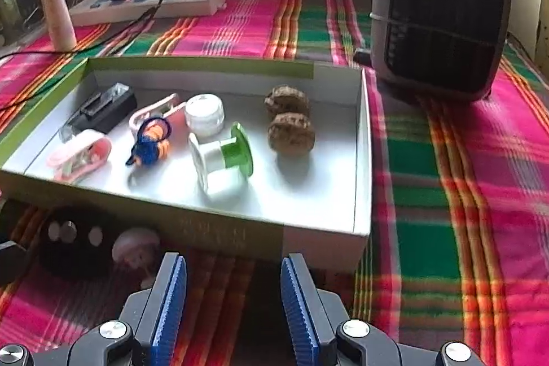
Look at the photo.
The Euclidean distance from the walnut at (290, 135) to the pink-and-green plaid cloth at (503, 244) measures 6 in.
